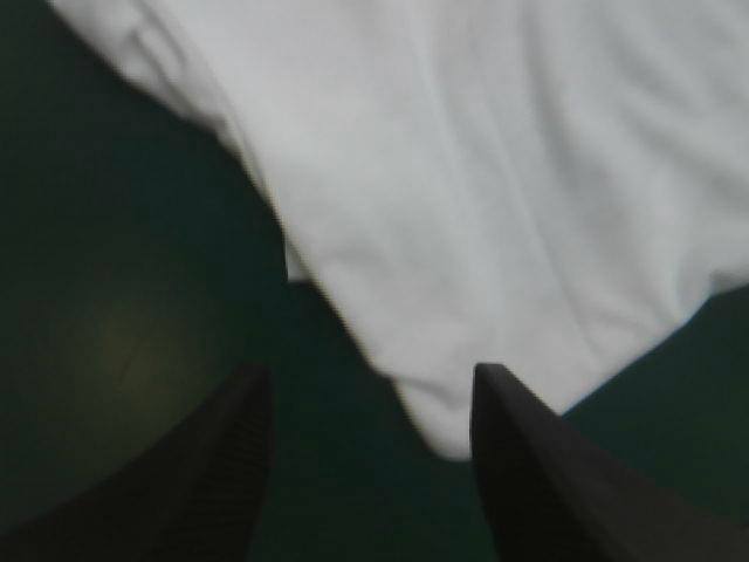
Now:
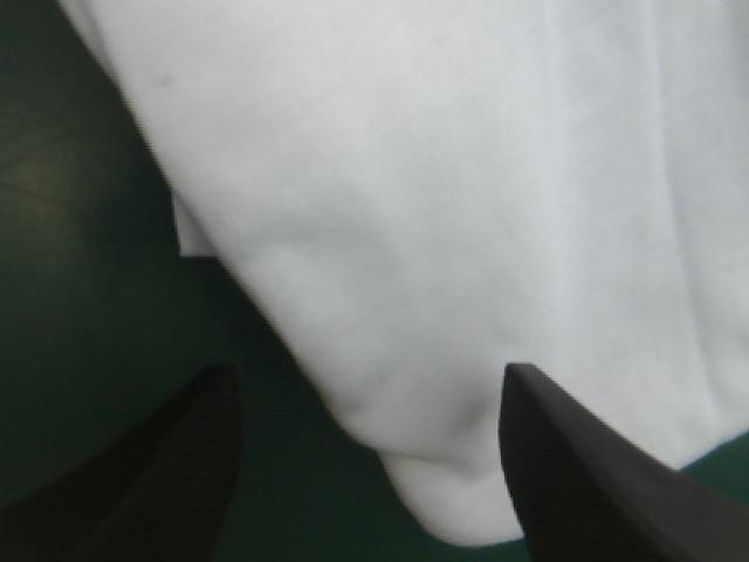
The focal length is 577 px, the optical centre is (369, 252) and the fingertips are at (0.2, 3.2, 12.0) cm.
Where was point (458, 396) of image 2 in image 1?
[435, 347]
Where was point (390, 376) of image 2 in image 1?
[395, 332]
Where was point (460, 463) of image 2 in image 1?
[442, 393]
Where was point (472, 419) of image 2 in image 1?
[446, 361]
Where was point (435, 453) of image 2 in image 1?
[426, 383]
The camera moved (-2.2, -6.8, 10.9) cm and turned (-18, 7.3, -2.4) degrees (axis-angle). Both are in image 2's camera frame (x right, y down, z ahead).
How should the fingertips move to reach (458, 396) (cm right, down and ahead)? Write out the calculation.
In image 1: (435, 347)
Lens distortion: small
Corrected for the turn = (435, 347) rotated by (18, -7.3, 2.4) degrees = (360, 165)
Parallax in y = 165 - 396 = -231 px
Pixels from centre = 165 - 252 = -87 px
Depth = (focal length * move down - pixels from centre * move ahead) / parallax = (577 * (-6.8) - (-87) * 10.9) / (-231) = (-3923.6 - (-948.3)) / (-231) = -2975.3 / (-231) = 12.9 cm
Right of the camera = (x - centre x) * depth / focal length = (458 - 369) * 12.9 / 577 = 2.0 cm
Down from the camera = (y - centre y) * depth / focal length = (396 - 252) * 12.9 / 577 = 3.2 cm
Offset = (right, down, depth) - fingertips = (2.0, 3.2, 12.9) - (0.2, 3.2, 12.0) = (1.8, 0.0, 0.9) cm
Between the fingers? maybe
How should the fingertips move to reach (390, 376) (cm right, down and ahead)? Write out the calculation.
In image 1: (395, 332)
Lens distortion: small
Corrected for the turn = (395, 332) rotated by (18, -7.3, 2.4) degrees = (321, 148)
Parallax in y = 148 - 376 = -228 px
Pixels from centre = 148 - 252 = -104 px
Depth = (focal length * move down - pixels from centre * move ahead) / parallax = (577 * (-6.8) - (-104) * 10.9) / (-228) = (-3923.6 - (-1133.6)) / (-228) = -2790 / (-228) = 12.2 cm
Right of the camera = (x - centre x) * depth / focal length = (390 - 369) * 12.2 / 577 = 0.4 cm
Down from the camera = (y - centre y) * depth / focal length = (376 - 252) * 12.2 / 577 = 2.6 cm
Offset = (right, down, depth) - fingertips = (0.4, 2.6, 12.2) - (0.2, 3.2, 12.0) = (0.2, -0.6, 0.2) cm
Between the fingers? yes
